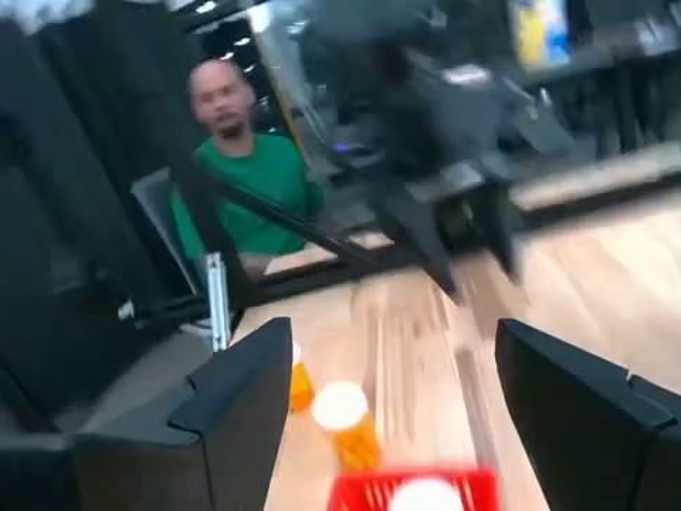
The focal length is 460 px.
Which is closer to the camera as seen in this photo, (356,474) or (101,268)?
(356,474)

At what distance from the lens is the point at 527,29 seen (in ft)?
3.539

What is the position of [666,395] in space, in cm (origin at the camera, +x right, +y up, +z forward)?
(4.8, -2.1, 6.6)

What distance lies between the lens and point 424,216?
30.6 centimetres

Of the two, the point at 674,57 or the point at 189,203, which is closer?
the point at 189,203

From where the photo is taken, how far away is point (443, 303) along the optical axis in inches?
23.20

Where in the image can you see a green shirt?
(251,171)

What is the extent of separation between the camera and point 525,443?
91 mm

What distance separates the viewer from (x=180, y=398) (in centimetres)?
6.9

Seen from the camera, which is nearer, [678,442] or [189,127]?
[678,442]

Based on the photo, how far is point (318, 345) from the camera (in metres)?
0.593

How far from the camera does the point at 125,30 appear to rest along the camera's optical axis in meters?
0.592

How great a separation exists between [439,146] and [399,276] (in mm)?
399

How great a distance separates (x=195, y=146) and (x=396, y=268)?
13.59 inches

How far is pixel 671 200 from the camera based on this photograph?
2.091 feet

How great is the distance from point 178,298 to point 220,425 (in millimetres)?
795

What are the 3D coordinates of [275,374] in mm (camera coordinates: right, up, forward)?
(-12, -23, 89)

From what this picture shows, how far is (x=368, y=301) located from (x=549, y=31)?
859 millimetres
